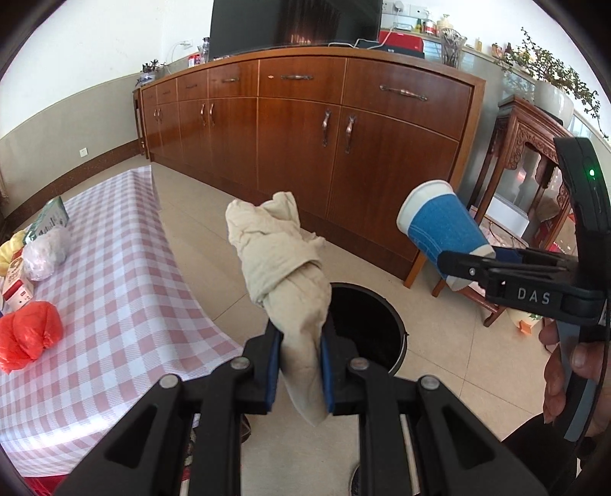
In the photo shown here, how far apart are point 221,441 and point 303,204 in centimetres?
96.0

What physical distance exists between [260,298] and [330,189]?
78.9cm

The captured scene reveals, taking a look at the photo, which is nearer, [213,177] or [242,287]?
[242,287]

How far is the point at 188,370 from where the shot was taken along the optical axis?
141 millimetres

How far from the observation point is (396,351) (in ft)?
1.337

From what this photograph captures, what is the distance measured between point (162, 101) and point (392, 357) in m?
1.941

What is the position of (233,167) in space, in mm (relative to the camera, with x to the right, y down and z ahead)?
(-331, -480, 1102)

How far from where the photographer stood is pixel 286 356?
3.66 inches

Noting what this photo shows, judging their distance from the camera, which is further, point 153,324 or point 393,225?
point 393,225

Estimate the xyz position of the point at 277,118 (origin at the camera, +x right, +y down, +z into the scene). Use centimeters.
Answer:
(-8.2, -55.7, 78.8)

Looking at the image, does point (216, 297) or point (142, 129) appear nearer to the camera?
point (216, 297)

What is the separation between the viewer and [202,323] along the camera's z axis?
0.646 ft

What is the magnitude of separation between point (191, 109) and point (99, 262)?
50.40 inches

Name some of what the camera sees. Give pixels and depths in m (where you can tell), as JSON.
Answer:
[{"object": "carved wooden stand", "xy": [510, 141]}, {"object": "counter", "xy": [126, 267], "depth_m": 0.203}, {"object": "dark television", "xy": [294, 23]}]

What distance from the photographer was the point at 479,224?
56.6 cm

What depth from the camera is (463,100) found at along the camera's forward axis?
387 mm

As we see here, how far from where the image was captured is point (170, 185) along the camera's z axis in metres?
1.366

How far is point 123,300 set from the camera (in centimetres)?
17.3
